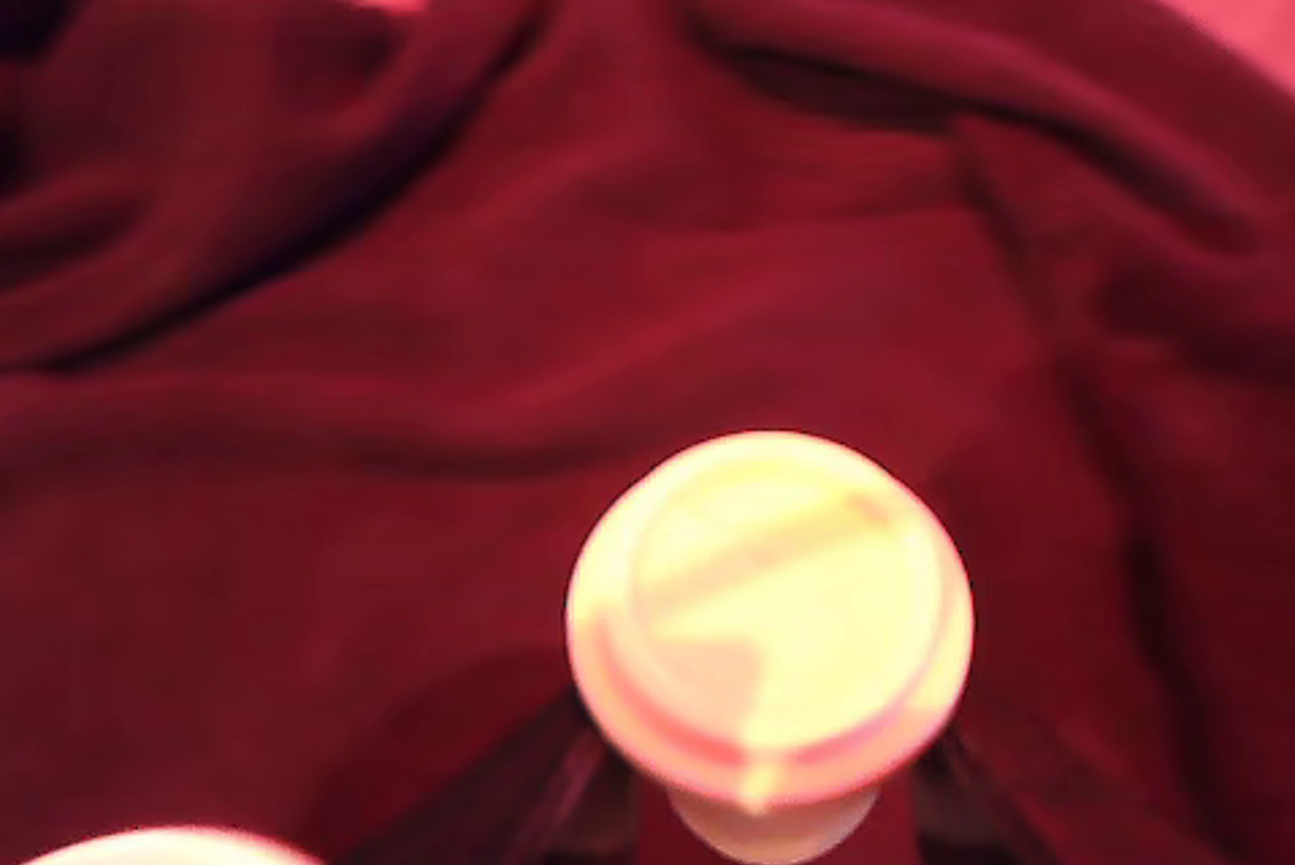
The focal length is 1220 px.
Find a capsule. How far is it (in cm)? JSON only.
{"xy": [770, 619], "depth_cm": 10.6}
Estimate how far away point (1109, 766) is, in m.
0.247
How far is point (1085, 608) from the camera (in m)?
0.265
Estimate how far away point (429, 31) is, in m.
0.340
